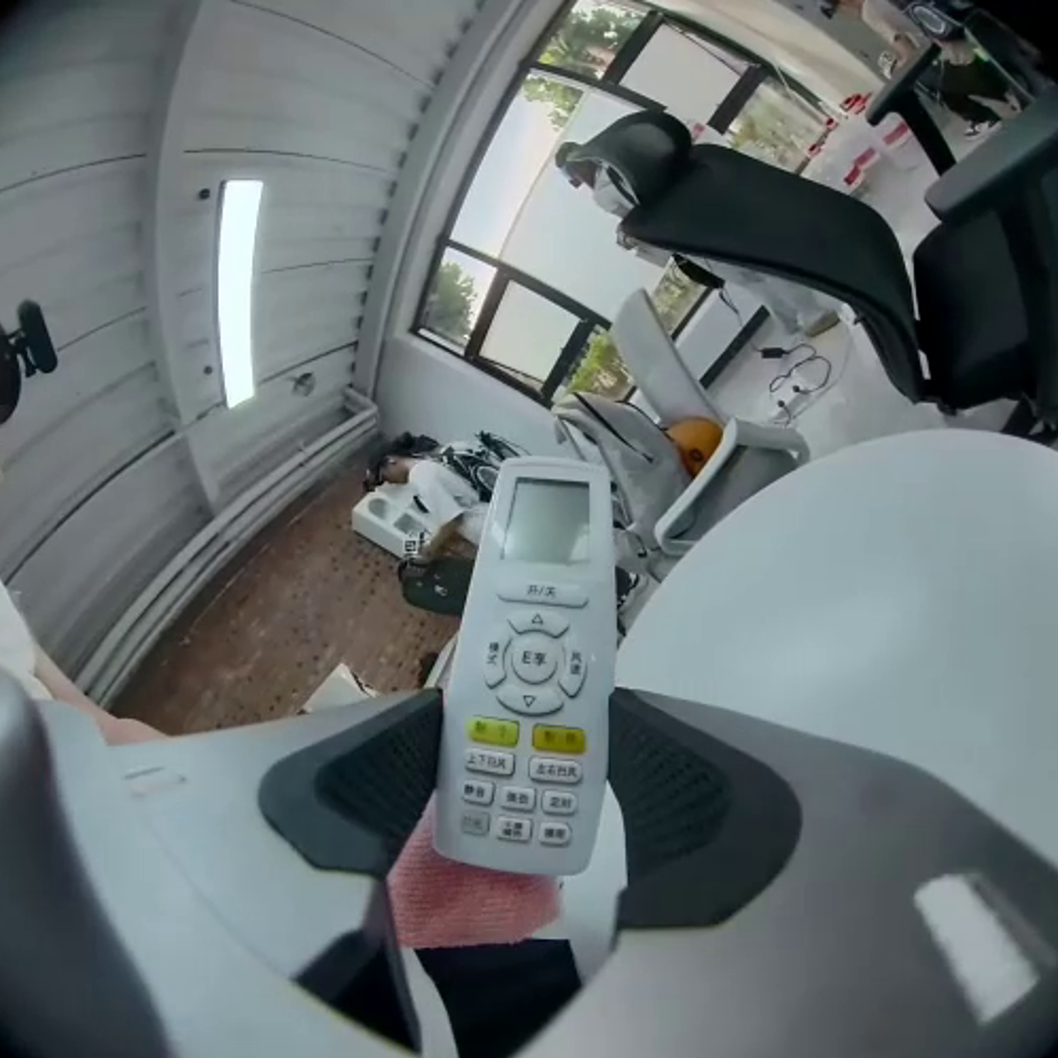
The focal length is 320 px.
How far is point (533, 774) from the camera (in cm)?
8.0
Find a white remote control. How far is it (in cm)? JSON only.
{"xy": [524, 698], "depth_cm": 9.1}
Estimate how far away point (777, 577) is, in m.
0.23
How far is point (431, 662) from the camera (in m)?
2.32
